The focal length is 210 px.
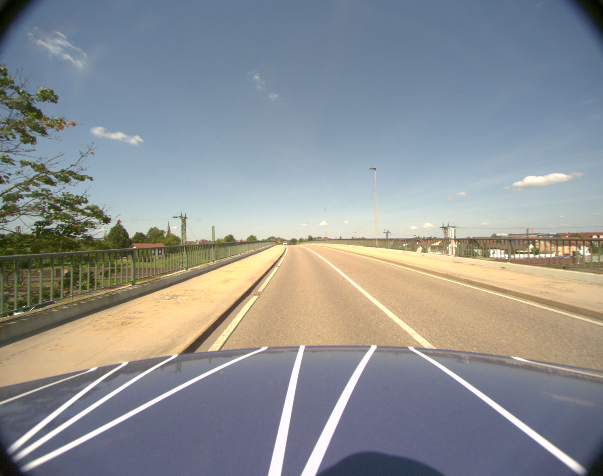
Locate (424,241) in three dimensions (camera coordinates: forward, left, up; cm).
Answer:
(1298, -749, -5)

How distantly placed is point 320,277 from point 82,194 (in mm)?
8721

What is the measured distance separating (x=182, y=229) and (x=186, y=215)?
234cm

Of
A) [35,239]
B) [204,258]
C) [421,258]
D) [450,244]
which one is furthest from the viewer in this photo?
[421,258]

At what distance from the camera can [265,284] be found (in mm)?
7822

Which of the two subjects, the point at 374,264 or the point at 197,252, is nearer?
the point at 197,252

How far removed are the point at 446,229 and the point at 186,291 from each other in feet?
133

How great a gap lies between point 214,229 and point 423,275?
4703 centimetres

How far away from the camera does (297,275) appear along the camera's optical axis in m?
9.29

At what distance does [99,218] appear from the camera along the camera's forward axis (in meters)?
6.33

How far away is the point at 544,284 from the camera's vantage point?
6104 mm

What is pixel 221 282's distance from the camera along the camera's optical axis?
7.60 metres

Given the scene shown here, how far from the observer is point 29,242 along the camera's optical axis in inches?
228

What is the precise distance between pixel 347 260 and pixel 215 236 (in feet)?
134

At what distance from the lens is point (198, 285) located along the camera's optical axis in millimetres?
7016

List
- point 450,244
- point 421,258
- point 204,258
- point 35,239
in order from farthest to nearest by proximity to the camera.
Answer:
1. point 421,258
2. point 450,244
3. point 204,258
4. point 35,239

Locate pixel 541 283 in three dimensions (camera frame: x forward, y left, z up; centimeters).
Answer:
(624, -702, -126)

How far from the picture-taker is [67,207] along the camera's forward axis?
5686 mm

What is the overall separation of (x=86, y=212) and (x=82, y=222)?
1.44ft

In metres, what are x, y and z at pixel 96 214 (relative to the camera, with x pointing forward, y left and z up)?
(6.22, 6.06, 0.76)

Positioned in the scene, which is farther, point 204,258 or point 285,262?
point 285,262

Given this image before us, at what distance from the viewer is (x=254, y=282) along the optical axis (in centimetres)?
761

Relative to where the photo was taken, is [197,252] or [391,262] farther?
[391,262]
